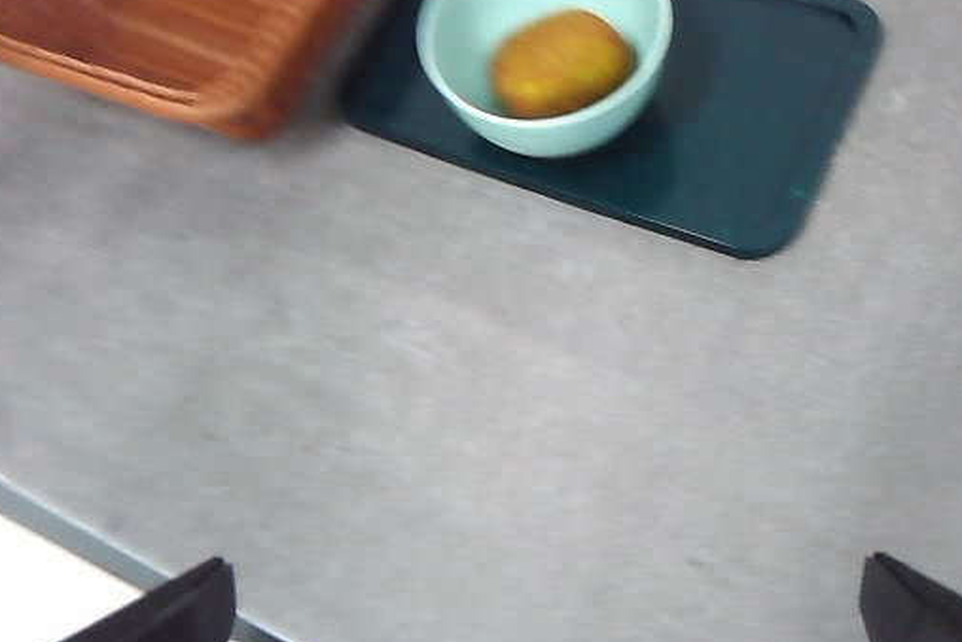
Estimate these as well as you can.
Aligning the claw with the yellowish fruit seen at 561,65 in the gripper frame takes 0.6 cm to the right and 6.4 cm up.
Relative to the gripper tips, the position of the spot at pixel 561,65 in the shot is higher.
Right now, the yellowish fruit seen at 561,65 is 33.8 cm from the gripper tips.
